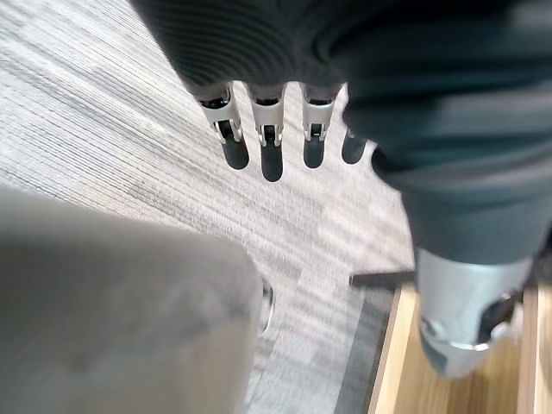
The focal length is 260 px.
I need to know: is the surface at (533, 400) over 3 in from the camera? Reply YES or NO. YES
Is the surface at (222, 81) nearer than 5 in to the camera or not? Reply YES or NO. YES
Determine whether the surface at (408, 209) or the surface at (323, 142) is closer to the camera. the surface at (408, 209)
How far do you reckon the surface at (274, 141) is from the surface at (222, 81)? 2.6 in
